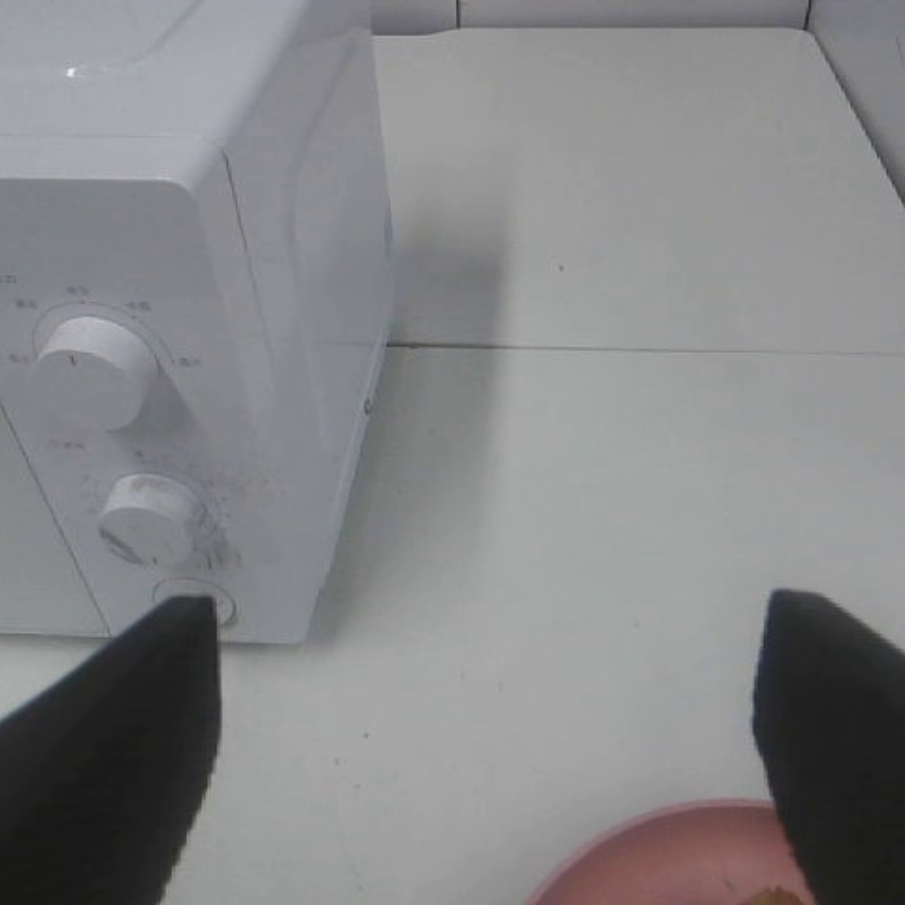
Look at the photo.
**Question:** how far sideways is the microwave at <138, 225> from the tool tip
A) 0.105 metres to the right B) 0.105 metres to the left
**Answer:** B

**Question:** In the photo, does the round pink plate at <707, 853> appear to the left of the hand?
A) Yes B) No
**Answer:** B

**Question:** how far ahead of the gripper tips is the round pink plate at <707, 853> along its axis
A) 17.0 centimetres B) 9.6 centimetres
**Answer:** A

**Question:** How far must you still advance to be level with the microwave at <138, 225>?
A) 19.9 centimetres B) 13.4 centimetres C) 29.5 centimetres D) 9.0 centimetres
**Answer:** A

